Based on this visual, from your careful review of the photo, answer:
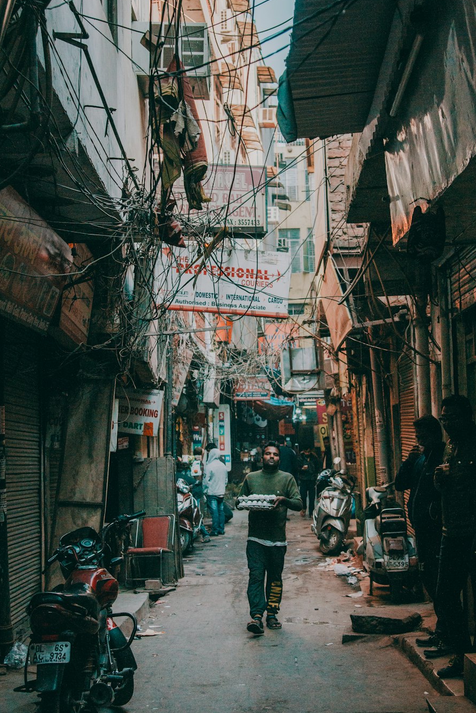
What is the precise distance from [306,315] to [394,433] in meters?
23.2

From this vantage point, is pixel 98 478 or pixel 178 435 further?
pixel 178 435

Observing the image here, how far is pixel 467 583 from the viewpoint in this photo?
258 inches

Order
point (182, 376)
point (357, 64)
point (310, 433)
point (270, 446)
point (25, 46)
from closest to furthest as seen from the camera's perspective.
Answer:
point (25, 46), point (357, 64), point (270, 446), point (182, 376), point (310, 433)

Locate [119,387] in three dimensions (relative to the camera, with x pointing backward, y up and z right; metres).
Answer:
(-11.24, -0.50, -1.87)

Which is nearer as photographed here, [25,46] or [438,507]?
[25,46]

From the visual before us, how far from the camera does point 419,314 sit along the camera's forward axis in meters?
7.97

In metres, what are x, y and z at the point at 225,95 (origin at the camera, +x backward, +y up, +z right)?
(-28.03, 10.38, -0.49)

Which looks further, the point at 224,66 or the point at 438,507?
the point at 224,66

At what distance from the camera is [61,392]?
9303mm

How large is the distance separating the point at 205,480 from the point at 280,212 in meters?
32.1

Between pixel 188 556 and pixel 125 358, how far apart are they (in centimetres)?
607

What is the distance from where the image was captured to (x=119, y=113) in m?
8.88

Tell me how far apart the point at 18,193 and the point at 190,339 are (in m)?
11.0

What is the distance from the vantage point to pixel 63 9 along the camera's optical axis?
564 cm

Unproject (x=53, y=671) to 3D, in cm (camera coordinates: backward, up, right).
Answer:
(-430, -189, -111)

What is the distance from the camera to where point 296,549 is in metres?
14.2

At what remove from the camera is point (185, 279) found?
36.4 ft

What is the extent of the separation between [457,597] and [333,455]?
54.5ft

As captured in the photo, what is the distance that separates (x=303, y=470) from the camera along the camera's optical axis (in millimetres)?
19570

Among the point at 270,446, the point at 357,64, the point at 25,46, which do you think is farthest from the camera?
the point at 270,446

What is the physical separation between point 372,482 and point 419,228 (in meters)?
10.1

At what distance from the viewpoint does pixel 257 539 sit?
7.82 m
